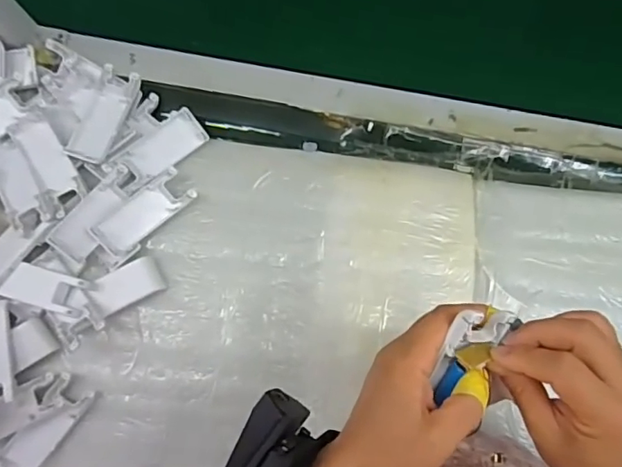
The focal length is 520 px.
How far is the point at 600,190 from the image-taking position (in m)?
0.576

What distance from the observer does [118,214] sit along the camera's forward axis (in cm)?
57.5

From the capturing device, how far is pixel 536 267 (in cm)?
55.8

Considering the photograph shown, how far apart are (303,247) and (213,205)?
107 millimetres

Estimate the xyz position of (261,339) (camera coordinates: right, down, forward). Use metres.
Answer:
(-0.050, 0.112, 0.551)

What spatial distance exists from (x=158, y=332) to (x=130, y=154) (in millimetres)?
185

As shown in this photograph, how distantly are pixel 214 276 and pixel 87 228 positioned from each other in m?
0.131

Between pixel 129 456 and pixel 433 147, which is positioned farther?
pixel 433 147

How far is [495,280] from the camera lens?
55.8cm

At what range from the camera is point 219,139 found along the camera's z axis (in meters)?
0.606

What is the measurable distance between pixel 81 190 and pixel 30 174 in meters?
0.052

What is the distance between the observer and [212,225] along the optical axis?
23.07 inches

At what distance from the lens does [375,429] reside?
0.293 m

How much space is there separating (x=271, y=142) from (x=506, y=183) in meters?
0.267

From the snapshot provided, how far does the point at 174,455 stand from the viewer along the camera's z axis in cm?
52.9

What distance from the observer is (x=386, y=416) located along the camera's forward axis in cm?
29.0

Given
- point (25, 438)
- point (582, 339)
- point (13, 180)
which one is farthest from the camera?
point (13, 180)

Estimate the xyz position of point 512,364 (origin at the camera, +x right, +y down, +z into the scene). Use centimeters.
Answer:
(11.6, 7.5, 28.3)

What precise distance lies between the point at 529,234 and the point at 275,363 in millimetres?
314

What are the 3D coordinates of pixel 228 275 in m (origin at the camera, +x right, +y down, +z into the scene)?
(-0.085, 0.046, 0.572)

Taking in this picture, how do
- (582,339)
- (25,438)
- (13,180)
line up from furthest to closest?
(13,180), (25,438), (582,339)

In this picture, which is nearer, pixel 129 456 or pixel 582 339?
pixel 582 339
